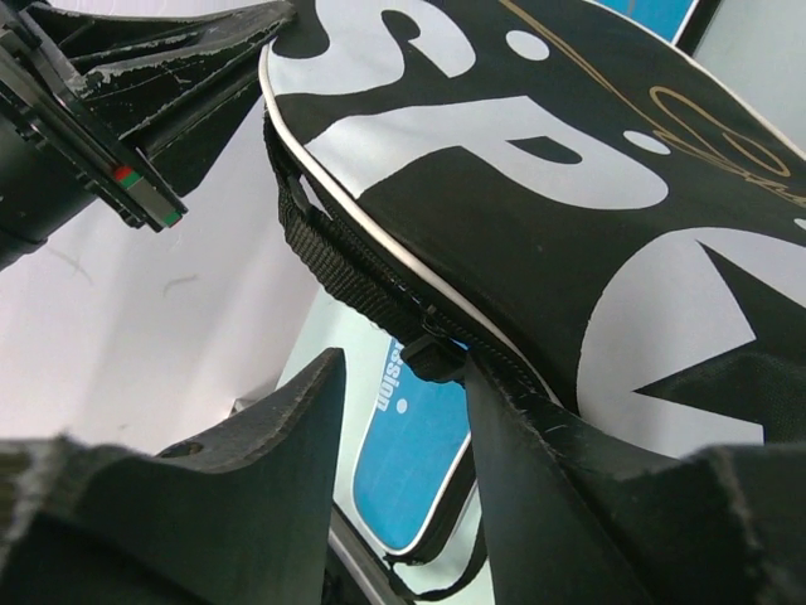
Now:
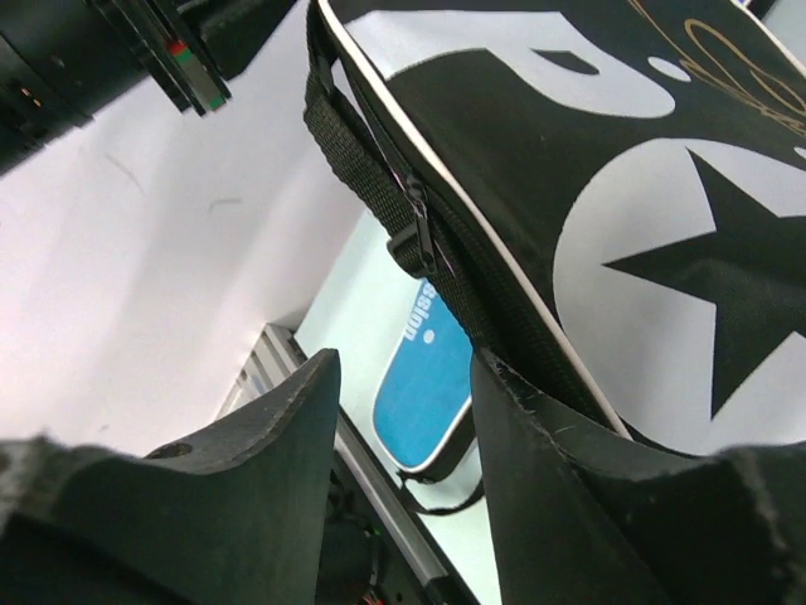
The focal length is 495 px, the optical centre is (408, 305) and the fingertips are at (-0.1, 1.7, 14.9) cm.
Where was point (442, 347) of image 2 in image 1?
[417, 415]
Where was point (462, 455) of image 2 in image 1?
[452, 527]
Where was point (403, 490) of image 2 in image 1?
[392, 575]
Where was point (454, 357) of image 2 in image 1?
[430, 425]
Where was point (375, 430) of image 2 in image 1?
[357, 509]
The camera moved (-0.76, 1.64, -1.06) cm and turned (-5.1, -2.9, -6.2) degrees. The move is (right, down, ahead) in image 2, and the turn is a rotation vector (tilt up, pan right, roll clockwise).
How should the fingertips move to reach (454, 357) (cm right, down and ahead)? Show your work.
In image 1: (430, 425)
Lens distortion: small
With the camera's turn undone = (430, 425) rotated by (5.1, 2.9, 6.2) degrees = (444, 383)
Disparity in y = 383 - 357 = 26 px
Pixels from centre = 383 - 305 = 78 px
Depth = (focal length · move down - pixels from centre · move ahead) / disparity = (495 · 1.64 - 78 · (-1.06)) / 26 = (811.8 - (-82.68)) / 26 = 894.48 / 26 = 34.4 cm
Right of the camera = (x - centre x) · depth / focal length = (454 - 408) · 34.4 / 495 = 3.2 cm
Down from the camera = (y - centre y) · depth / focal length = (357 - 305) · 34.4 / 495 = 3.6 cm
Offset = (right, down, depth) - fingertips = (3.2, 3.6, 34.4) - (-0.1, 1.7, 14.9) = (3.3, 1.9, 19.5) cm
Would closing now pinch that exact spot? no
